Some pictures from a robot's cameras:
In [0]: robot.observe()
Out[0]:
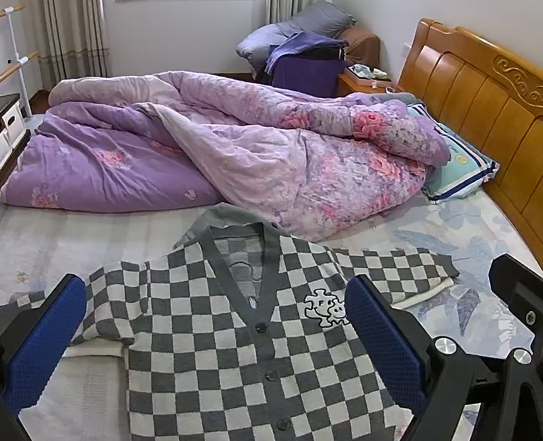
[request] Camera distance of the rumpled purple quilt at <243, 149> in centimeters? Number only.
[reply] 79.8
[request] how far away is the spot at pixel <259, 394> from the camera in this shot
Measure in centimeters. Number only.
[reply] 45.1
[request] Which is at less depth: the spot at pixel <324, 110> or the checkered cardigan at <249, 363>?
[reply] checkered cardigan at <249, 363>
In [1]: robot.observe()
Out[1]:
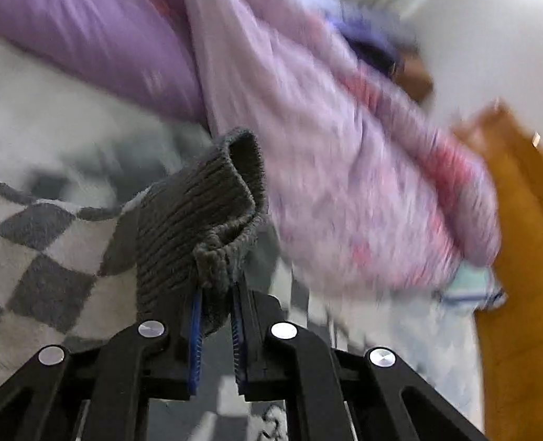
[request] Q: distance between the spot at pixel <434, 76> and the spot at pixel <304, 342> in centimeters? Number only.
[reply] 195.8
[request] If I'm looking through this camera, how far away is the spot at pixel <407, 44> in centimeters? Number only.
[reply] 148.1
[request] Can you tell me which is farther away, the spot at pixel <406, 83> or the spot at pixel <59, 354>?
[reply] spot at pixel <406, 83>
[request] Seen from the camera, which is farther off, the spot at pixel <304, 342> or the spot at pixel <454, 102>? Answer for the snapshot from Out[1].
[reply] spot at pixel <454, 102>
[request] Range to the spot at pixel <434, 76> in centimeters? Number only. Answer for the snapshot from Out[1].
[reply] 156.0
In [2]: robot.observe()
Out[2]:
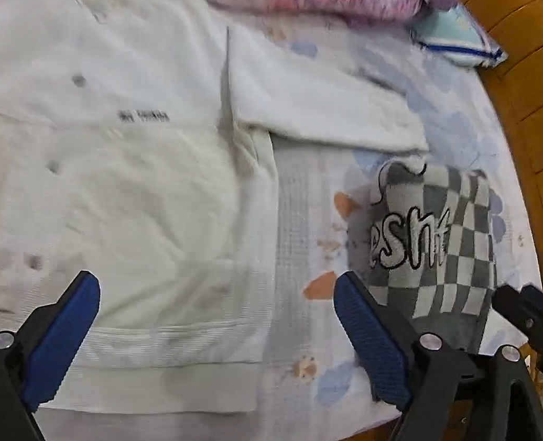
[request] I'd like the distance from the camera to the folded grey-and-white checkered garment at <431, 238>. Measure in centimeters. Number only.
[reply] 27.5
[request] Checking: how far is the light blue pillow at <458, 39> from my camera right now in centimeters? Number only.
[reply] 55.6
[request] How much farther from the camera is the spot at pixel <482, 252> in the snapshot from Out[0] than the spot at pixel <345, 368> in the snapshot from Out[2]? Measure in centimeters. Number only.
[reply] 50.6
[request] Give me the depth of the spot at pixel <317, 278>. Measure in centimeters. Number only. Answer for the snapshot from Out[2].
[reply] 27.0
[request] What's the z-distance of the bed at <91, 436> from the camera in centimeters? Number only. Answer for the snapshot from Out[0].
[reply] 36.7
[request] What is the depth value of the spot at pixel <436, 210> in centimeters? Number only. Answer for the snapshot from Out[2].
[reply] 27.4
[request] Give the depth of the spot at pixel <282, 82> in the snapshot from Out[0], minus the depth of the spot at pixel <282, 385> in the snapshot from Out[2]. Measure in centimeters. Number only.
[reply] 145.4
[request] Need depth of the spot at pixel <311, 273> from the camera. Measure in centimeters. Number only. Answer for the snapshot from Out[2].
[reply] 26.8
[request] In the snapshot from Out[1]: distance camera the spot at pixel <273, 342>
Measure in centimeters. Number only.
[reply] 7.8
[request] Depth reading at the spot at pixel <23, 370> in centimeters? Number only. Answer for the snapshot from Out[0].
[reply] 6.7
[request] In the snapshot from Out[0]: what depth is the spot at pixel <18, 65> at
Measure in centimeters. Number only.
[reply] 135.2
